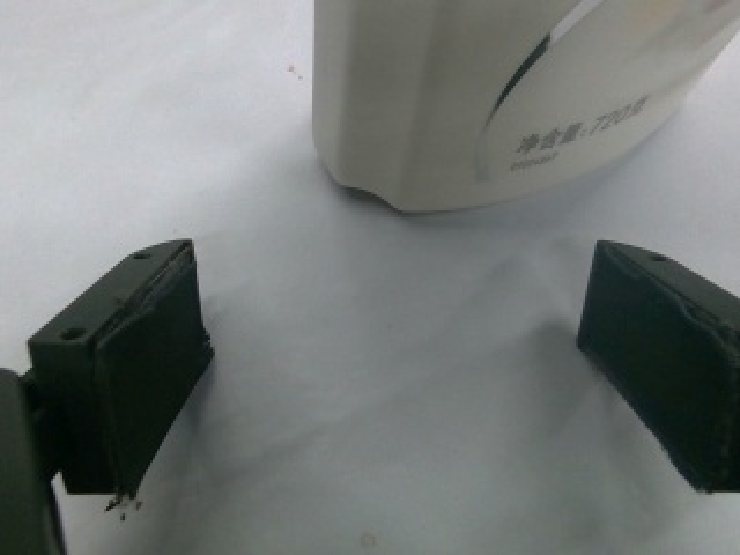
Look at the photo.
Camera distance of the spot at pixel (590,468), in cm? Approximately 9.7 cm.
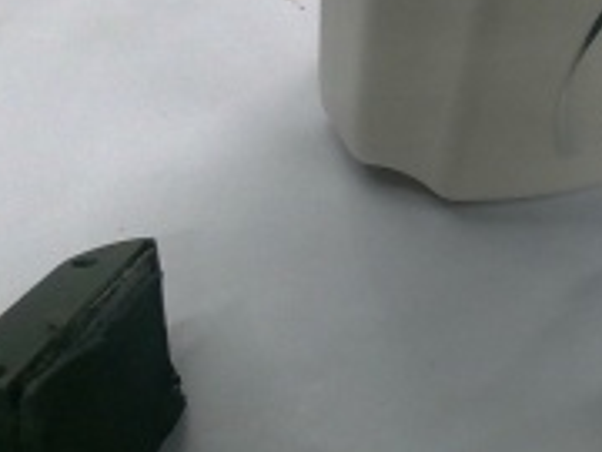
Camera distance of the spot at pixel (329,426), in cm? Approximately 10.2 cm.
